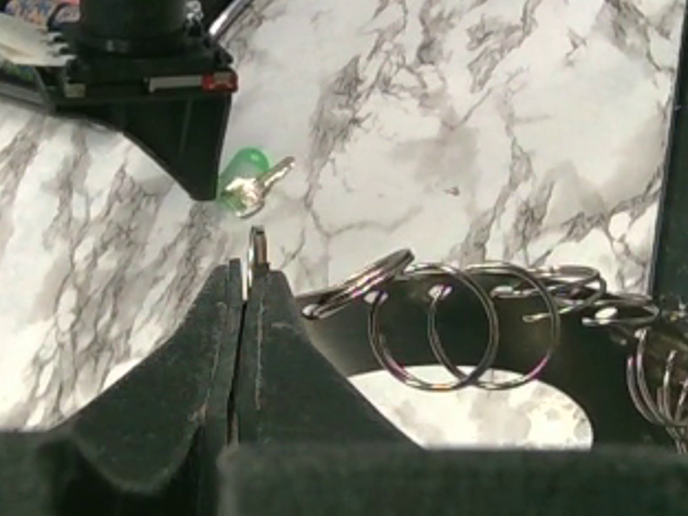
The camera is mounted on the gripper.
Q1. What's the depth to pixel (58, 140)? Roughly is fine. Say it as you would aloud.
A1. Sixty-five centimetres

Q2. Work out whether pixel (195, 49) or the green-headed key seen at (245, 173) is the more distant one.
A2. The green-headed key seen at (245, 173)

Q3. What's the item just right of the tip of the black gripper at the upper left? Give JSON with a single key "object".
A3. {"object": "key with a green head"}

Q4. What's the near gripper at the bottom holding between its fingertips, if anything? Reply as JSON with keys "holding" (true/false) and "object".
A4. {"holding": true, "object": "small metal ring"}

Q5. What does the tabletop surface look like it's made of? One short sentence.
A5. It looks like white marble with grey veins, or a marble-print surface.

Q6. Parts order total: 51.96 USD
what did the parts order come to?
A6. 51.96 USD

